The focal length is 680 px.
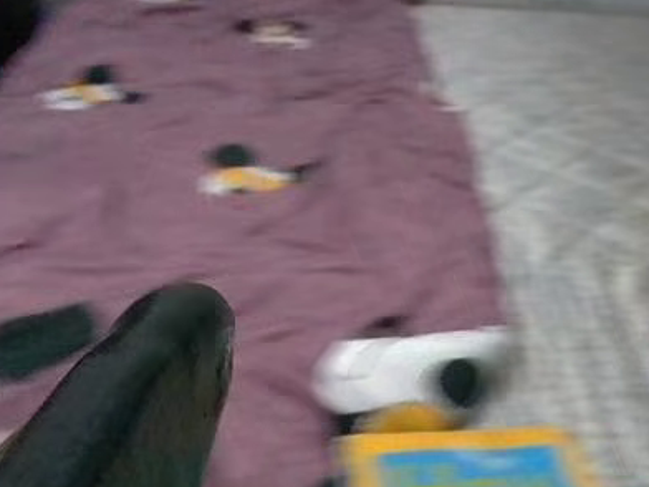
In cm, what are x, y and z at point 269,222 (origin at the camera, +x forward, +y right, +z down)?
(68.4, -5.4, -1.9)

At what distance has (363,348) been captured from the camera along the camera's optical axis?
1.569 feet

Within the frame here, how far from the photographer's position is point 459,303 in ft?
1.79

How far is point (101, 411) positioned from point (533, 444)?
0.44m

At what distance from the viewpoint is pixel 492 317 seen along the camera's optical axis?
1.750 ft

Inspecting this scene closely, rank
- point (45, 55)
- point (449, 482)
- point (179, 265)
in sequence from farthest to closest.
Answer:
1. point (45, 55)
2. point (179, 265)
3. point (449, 482)

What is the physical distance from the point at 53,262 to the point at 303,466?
340mm

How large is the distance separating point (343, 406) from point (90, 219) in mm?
368

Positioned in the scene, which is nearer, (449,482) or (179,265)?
(449,482)

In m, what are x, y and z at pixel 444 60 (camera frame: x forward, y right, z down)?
(1.123, 0.199, -0.301)

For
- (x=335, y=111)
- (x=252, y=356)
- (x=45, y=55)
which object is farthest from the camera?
(x=45, y=55)

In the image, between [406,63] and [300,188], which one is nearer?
[300,188]

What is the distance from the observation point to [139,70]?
3.264ft

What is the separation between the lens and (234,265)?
0.62 m

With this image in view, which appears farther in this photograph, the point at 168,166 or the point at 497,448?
the point at 168,166

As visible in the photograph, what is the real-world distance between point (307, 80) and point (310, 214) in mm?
351

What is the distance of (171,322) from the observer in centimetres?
8.6

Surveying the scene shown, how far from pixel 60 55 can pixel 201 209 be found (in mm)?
471

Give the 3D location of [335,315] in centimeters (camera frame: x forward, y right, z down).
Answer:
(54.6, 0.9, 5.9)

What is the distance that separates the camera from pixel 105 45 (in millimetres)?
1065

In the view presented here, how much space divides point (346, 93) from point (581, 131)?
1.072ft

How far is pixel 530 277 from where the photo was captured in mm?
634

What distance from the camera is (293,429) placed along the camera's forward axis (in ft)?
1.44
